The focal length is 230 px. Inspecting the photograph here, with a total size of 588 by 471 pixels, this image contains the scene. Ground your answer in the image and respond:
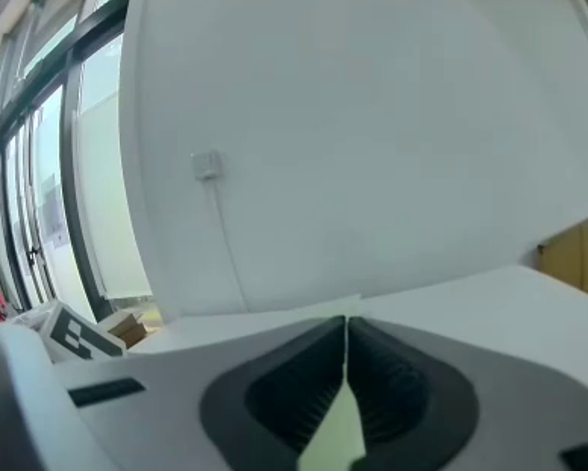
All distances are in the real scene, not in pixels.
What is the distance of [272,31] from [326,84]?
0.959 feet

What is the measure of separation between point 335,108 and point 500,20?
0.81 metres

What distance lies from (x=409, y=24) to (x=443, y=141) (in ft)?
1.44

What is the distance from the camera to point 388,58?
0.54 metres

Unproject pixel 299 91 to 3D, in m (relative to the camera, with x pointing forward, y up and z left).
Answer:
(0.629, 0.443, 0.002)

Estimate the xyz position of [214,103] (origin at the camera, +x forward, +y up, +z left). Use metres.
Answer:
(0.698, 0.427, 0.287)

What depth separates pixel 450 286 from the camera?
0.52m

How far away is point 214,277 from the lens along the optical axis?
806 mm

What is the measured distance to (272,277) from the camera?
75.7 cm

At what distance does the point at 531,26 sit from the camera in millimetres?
355

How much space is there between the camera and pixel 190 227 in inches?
31.21

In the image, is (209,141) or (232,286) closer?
(209,141)

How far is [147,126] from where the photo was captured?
2.514 ft

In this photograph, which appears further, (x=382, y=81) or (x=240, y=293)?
(x=240, y=293)

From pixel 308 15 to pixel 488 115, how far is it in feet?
2.35

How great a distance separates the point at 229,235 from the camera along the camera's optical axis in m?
0.77

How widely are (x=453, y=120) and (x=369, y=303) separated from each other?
2.059 ft

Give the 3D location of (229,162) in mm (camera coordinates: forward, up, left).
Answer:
(722, 227, 214)

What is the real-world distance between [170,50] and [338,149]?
0.78 metres

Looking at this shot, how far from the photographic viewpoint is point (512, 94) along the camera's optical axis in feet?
1.51

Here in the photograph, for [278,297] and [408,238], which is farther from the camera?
[278,297]
